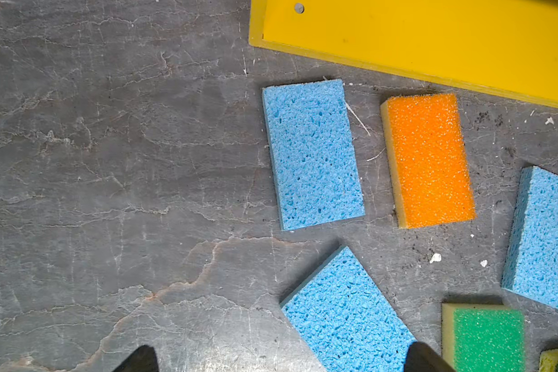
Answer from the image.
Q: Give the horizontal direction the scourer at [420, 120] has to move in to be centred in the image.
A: Left.
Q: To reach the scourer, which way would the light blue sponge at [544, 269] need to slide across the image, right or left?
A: Left.
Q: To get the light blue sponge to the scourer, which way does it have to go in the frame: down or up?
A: Up.
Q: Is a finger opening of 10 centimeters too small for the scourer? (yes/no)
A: No.
